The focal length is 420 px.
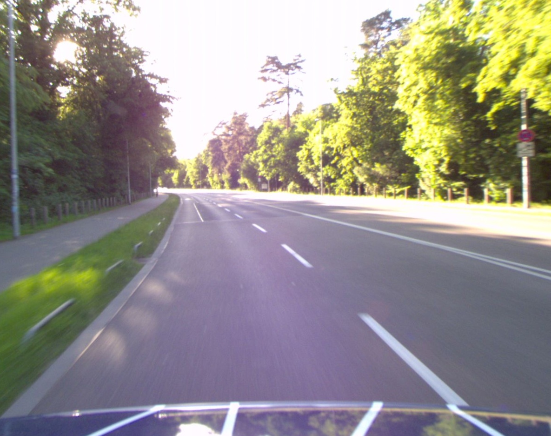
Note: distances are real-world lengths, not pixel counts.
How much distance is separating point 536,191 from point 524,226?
10612mm

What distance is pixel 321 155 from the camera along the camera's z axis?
160 feet

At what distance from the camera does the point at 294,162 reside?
6227 centimetres

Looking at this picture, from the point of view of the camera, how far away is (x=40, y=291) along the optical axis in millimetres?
6401

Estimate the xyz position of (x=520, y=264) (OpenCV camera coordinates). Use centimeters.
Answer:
(449, 83, 847)

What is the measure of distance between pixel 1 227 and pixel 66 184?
1309 cm

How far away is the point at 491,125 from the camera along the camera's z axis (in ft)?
84.6

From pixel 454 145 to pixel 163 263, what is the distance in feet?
71.5

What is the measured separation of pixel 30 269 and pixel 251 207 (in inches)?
837

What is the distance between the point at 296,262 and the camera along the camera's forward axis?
9525mm

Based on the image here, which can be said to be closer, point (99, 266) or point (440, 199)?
point (99, 266)

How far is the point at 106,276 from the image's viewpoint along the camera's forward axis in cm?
745

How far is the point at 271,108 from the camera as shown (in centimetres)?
7809

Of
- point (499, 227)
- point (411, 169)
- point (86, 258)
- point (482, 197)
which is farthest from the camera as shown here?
point (411, 169)

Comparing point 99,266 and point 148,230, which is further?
point 148,230

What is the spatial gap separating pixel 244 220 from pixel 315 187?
4363 cm

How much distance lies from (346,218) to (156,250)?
32.2 feet

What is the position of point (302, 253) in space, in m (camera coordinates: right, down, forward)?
(0.58, 0.84, 10.61)

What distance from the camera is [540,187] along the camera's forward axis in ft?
75.6

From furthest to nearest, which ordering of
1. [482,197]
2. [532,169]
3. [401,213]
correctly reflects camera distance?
[482,197], [532,169], [401,213]

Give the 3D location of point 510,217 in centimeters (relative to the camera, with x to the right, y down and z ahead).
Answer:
(849, -7, 1655)

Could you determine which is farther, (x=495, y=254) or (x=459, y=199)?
(x=459, y=199)

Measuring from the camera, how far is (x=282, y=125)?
221ft
